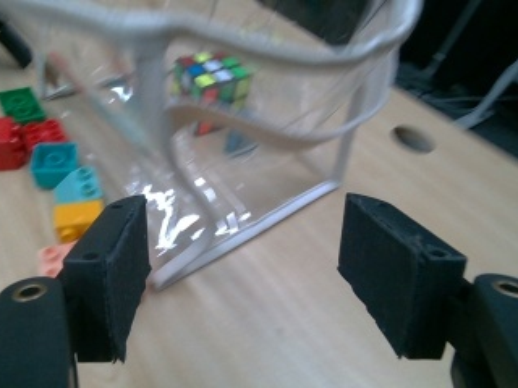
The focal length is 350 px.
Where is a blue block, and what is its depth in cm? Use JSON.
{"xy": [54, 164], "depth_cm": 27.6}
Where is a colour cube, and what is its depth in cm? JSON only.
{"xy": [211, 76], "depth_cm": 32.5}
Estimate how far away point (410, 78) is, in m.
1.992
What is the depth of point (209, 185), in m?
0.316
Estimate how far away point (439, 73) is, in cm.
195.8
